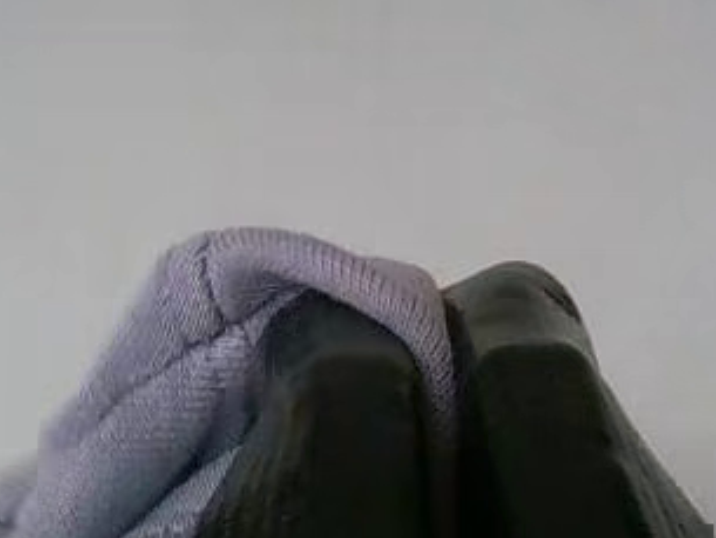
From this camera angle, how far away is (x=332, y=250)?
8.8 centimetres

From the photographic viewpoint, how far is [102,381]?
0.097 m

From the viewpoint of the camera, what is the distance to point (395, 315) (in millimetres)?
82

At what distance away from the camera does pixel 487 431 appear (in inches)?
2.69

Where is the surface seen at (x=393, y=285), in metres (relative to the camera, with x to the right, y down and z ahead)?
(0.003, 0.001, 0.085)

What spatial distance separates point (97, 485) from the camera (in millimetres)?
94

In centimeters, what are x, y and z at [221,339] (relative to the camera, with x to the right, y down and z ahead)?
(-1.3, 0.7, 9.3)

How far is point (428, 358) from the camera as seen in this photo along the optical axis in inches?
3.12

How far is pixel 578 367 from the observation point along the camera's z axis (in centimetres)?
7.3

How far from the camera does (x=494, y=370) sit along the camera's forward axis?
73mm

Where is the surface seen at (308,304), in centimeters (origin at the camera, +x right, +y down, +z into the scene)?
(-0.5, 0.3, 8.9)

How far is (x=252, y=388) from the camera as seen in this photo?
0.092 metres
